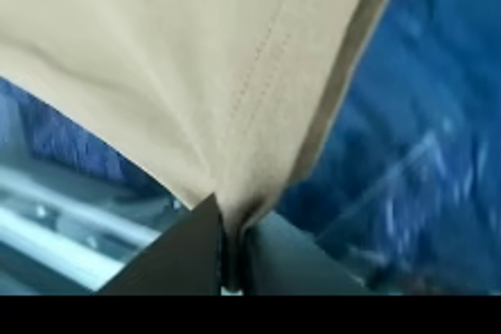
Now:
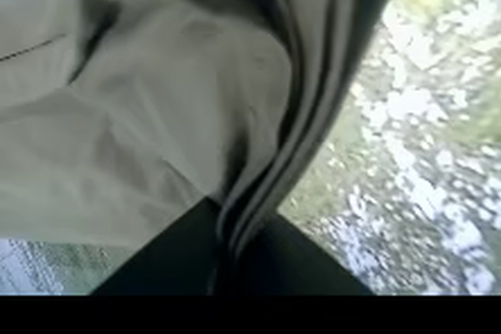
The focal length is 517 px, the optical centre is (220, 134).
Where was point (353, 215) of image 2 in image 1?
out of view
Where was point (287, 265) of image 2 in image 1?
on the gripper
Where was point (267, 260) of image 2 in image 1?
on the gripper
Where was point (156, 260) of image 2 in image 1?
on the gripper
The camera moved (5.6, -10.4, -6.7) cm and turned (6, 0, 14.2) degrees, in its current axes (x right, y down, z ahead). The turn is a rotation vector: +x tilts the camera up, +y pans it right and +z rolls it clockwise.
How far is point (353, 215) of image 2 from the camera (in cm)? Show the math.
In image 1: out of view, so can't triangulate
Depth by eye: about 27.4 cm
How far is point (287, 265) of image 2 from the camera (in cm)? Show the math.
In image 1: it moves with the camera, so can't triangulate
Depth by eye: about 11.1 cm
